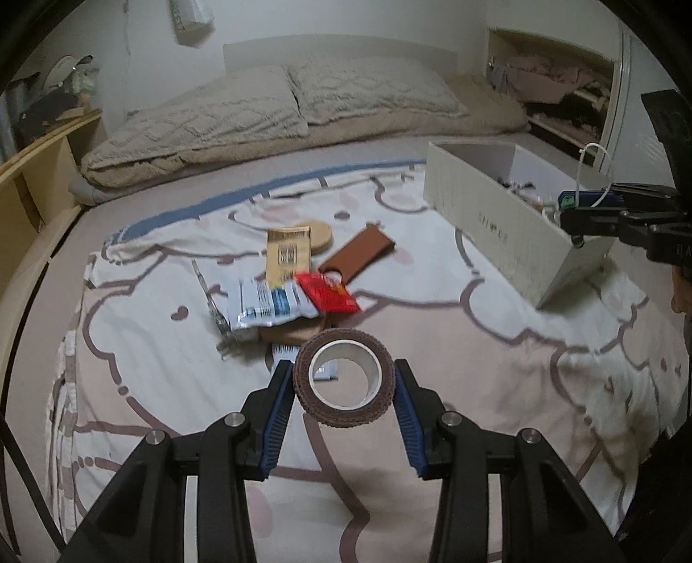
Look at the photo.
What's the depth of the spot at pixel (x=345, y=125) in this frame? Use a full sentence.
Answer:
Seen from the camera, the spot at pixel (x=345, y=125) lies at a depth of 73 cm.
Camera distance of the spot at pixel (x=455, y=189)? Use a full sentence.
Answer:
Along the camera's viewing axis, the spot at pixel (x=455, y=189) is 38 cm out.
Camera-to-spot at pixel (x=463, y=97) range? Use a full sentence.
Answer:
The camera sees the spot at pixel (x=463, y=97) at a depth of 98 cm.
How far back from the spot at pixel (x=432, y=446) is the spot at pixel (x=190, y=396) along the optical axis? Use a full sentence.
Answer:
The camera's distance to the spot at pixel (x=190, y=396) is greater than its distance to the spot at pixel (x=432, y=446) by 14 cm.
